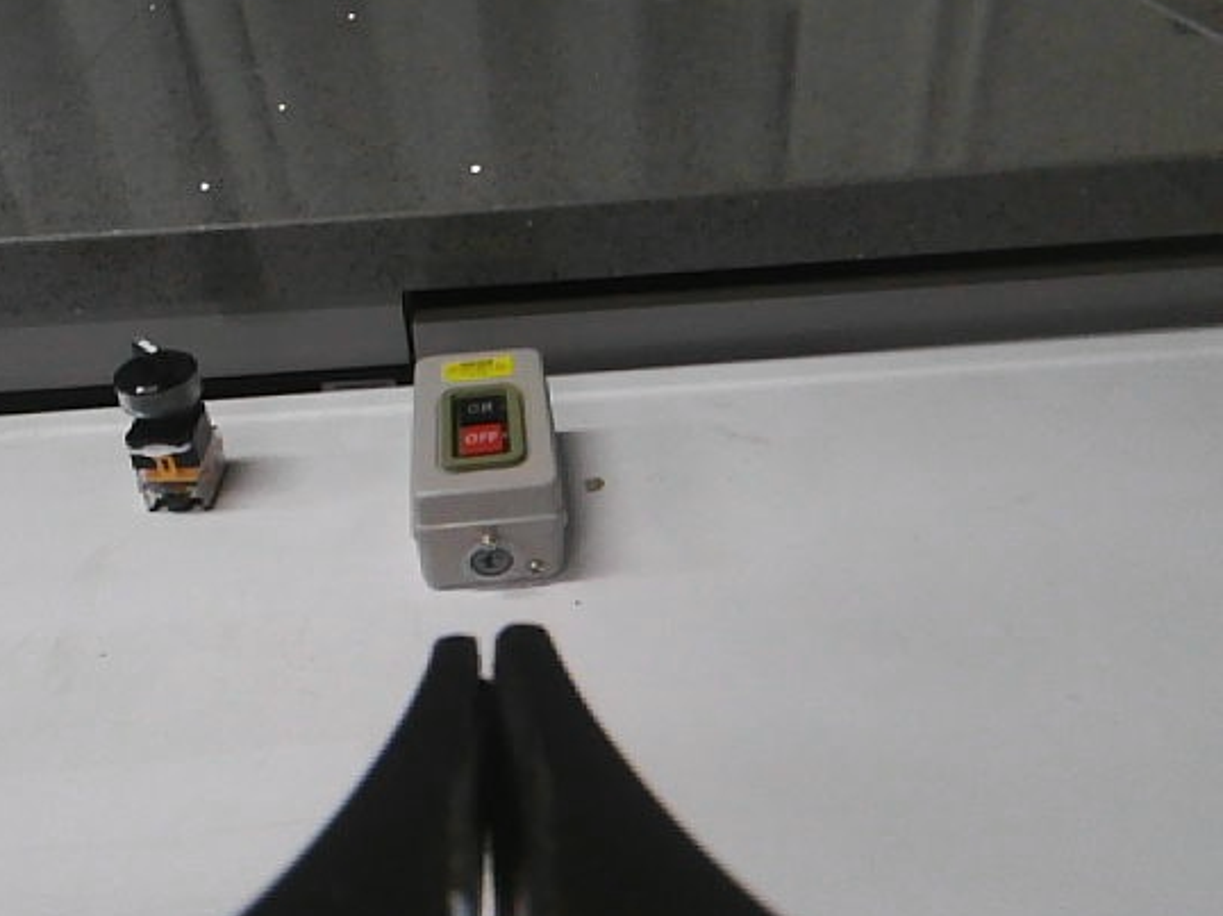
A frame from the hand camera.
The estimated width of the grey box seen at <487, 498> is 0.055 m.
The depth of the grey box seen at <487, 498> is 0.414 m.
